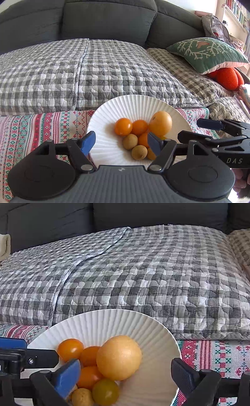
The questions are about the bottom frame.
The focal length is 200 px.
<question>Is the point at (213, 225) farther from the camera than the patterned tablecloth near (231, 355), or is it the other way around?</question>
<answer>The point at (213, 225)</answer>
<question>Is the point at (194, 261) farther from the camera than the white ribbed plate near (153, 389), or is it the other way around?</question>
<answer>The point at (194, 261)</answer>
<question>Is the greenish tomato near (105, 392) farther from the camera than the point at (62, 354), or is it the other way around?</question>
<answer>The point at (62, 354)</answer>
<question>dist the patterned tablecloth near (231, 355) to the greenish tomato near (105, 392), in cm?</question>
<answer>About 14.1 centimetres</answer>
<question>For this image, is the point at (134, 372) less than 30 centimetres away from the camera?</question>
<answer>Yes</answer>
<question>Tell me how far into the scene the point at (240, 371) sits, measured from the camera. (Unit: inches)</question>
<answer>About 7.1 inches</answer>
